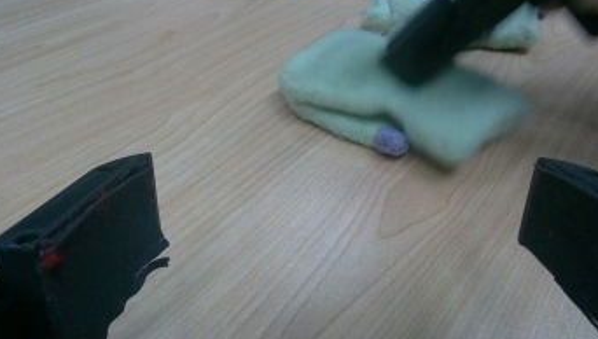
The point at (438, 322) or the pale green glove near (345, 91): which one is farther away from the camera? The pale green glove near (345, 91) is deeper.
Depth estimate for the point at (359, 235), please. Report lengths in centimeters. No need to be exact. Its depth is about 15cm.
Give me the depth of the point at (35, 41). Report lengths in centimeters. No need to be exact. It's 29cm away.
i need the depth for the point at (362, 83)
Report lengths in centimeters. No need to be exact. Estimated at 18cm.
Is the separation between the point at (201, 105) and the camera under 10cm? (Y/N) N.
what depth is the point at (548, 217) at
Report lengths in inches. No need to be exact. Roughly 3in from the viewpoint.
